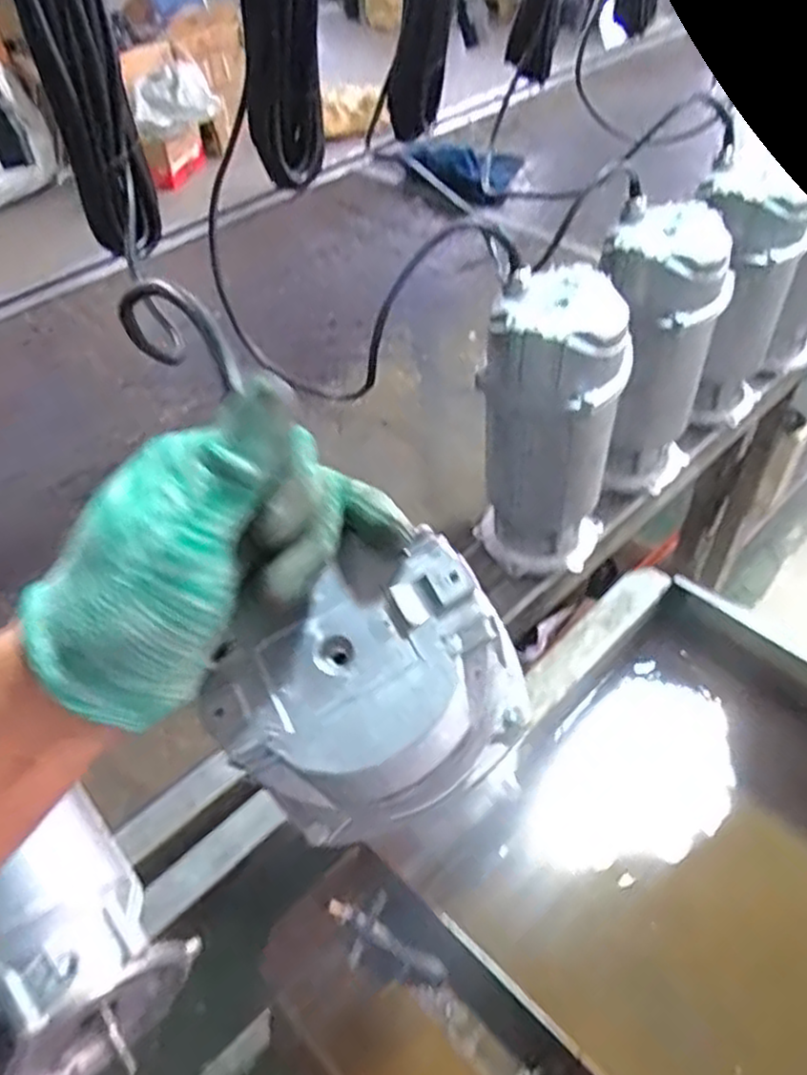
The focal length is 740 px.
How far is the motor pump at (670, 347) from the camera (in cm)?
81.2
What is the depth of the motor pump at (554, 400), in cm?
75.1
